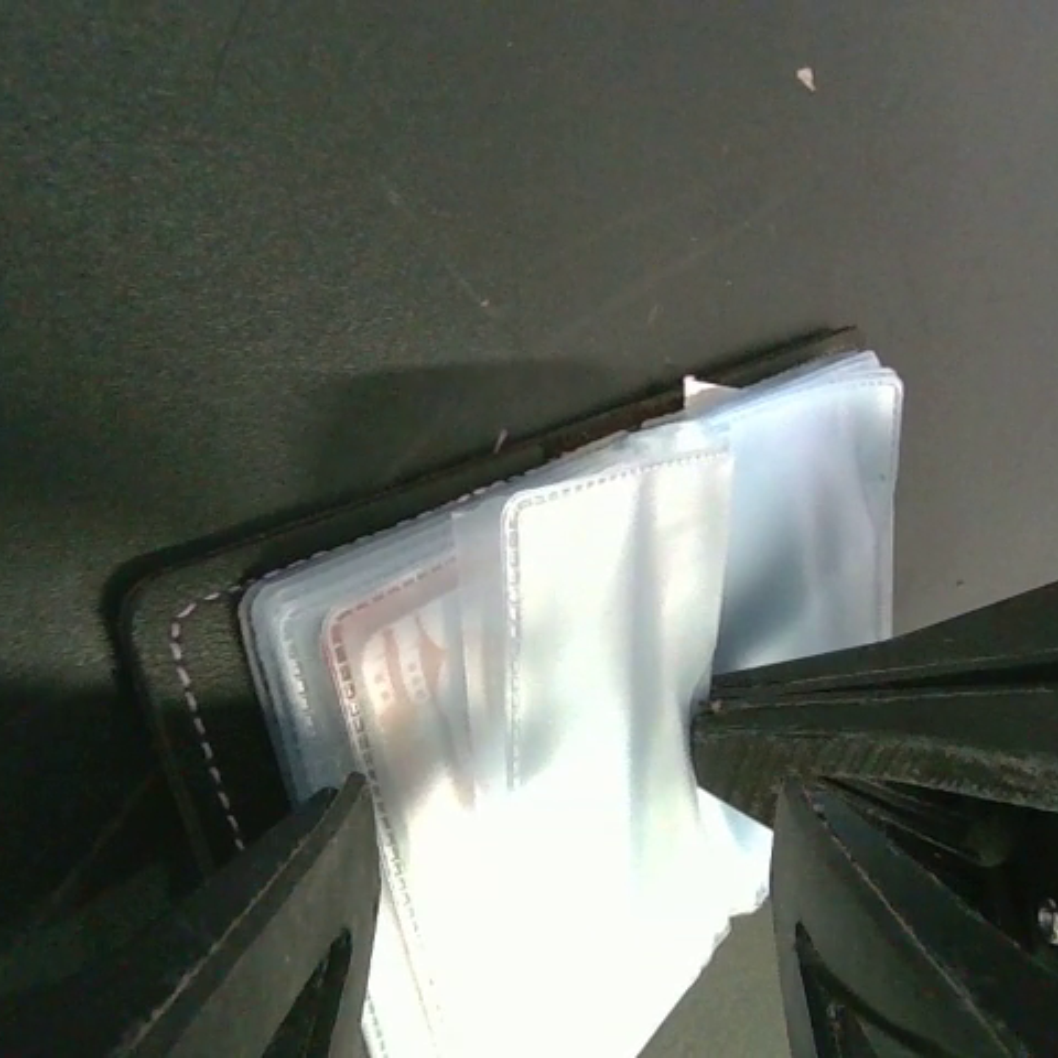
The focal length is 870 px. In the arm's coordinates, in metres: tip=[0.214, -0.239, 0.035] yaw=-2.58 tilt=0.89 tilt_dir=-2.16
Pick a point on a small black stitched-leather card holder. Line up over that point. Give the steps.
Small black stitched-leather card holder: pixel (179, 618)
Going straight down, the gripper lands at: (470, 791)
Error right in the image ~ -0.031 m
Error up in the image ~ 0.026 m
Image right, in the arm's axes = (cos(yaw), sin(yaw)) = (cos(-2.58), sin(-2.58)) = (-0.846, -0.533)
Image up, in the arm's axes = (-sin(yaw), cos(yaw)) = (0.533, -0.846)
Move = error right * image right + error up * image up = -0.031 * (-0.846, -0.533) + 0.026 * (0.533, -0.846) = (0.040, -0.005) m
Target = tip + move = (0.214, -0.239) + (0.040, -0.005) = (0.254, -0.244) m
Distance to move = sqrt(0.040**2 + (-0.005)**2) = 0.040 m
Lined up before moving (within 0.02 m)? 0.040 >= 0.02, so no
